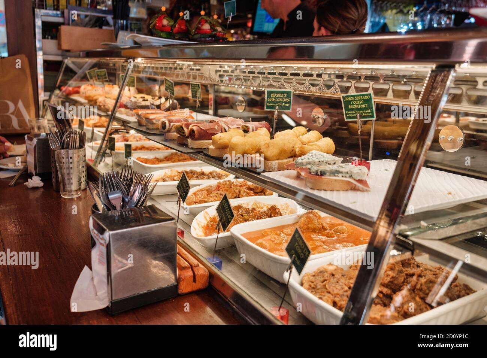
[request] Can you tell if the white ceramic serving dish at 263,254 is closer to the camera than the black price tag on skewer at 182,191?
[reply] Yes
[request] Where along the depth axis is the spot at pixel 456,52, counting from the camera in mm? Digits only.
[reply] 810
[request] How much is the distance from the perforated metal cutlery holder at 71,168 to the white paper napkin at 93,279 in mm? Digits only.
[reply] 559
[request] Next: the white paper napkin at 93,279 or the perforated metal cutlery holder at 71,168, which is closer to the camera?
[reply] white paper napkin
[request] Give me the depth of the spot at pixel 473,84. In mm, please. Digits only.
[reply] 1095
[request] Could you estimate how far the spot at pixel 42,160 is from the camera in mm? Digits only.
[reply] 1764
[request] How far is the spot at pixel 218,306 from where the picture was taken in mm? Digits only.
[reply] 1062
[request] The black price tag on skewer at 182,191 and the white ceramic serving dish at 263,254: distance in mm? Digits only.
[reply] 253
